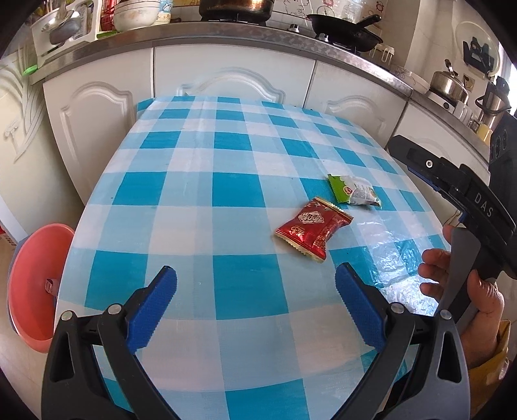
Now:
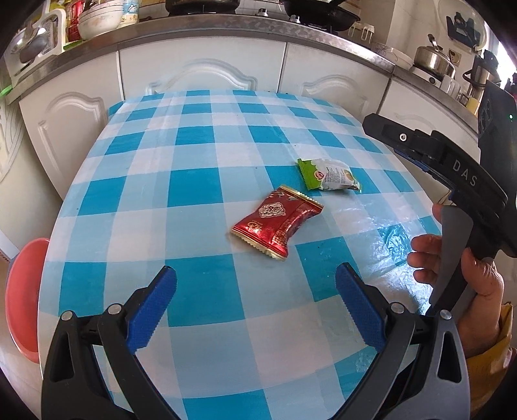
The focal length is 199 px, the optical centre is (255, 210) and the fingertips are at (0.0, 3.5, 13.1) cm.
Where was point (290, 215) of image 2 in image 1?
[328, 223]
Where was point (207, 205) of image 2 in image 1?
[251, 208]
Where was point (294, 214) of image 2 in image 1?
[331, 222]
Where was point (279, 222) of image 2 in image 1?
[319, 228]
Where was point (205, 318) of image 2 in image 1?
[252, 311]
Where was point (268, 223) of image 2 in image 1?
[309, 228]
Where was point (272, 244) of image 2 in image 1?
[313, 247]
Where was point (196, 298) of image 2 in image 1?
[243, 293]
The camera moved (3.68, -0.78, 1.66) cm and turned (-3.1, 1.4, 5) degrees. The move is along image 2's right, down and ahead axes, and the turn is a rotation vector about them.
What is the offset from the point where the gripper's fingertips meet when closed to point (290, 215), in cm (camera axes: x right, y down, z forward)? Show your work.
Match in image 1: (328, 223)
Lens distortion: too large to triangulate
Depth ≈ 17.1 cm
Right of the camera = (x - centre x) × depth / focal length = (290 - 255) × 17.1 / 199 = 3.0 cm
Down from the camera = (y - centre y) × depth / focal length = (215 - 210) × 17.1 / 199 = 0.4 cm
From the fingertips = (right, down, depth) - fingertips = (3.0, 0.4, 17.1) - (0.0, 3.5, 13.1) = (3.0, -3.1, 4.0) cm
Between the fingers? no
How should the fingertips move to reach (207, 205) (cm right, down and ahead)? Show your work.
Match in image 1: (251, 208)
Lens distortion: small
With the camera's turn undone = (251, 208) rotated by (3.1, -1.4, -5) degrees = (245, 198)
Shift in x = 245 - 207 = 38 px
Pixels from centre = 245 - 255 = -10 px
Depth = (focal length × move right - pixels from centre × move ahead) / shift = (199 × 3.68 - (-10) × 1.66) / 38 = (732.32 - (-16.6)) / 38 = 748.92 / 38 = 19.7 cm
Right of the camera = (x - centre x) × depth / focal length = (207 - 255) × 19.7 / 199 = -4.8 cm
Down from the camera = (y - centre y) × depth / focal length = (205 - 210) × 19.7 / 199 = -0.5 cm
From the fingertips = (right, down, depth) - fingertips = (-4.8, -0.5, 19.7) - (0.0, 3.5, 13.1) = (-4.8, -4.0, 6.6) cm
Between the fingers? no
